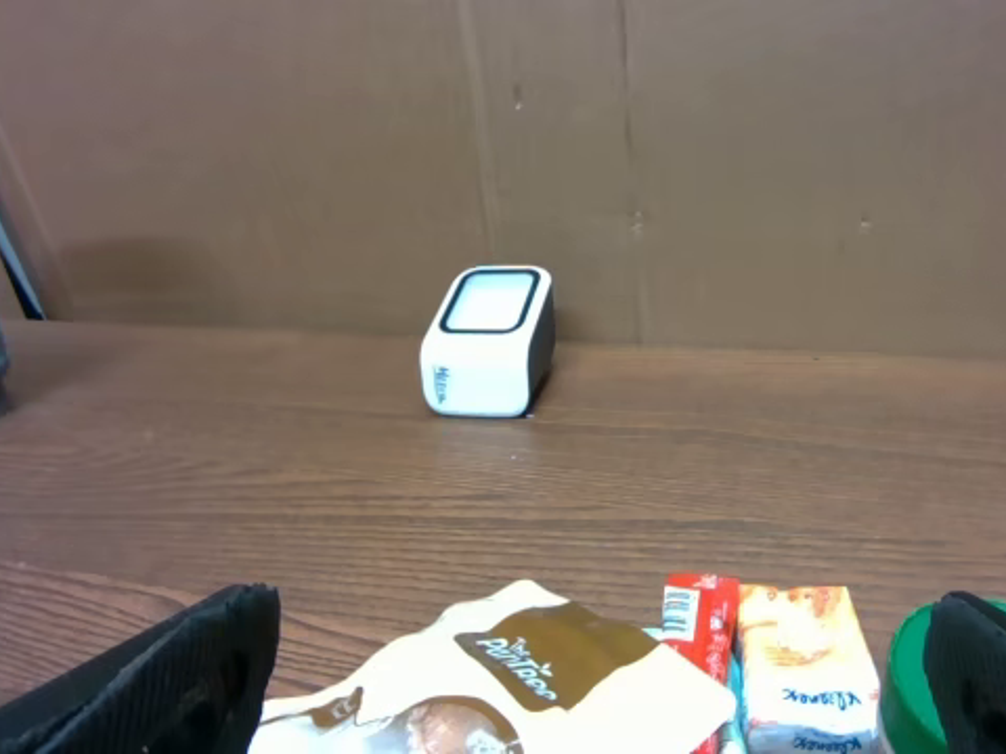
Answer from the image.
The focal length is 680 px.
(1) To shift a digital zoom from framing the red packet at (701,604) to framing the beige snack pouch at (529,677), which horizontal direction must the view pan in the image, left or right?
Solution: Left
(2) To tow the red packet at (701,604) farther from the beige snack pouch, which way should the robot drag it, left or right?
Solution: Right
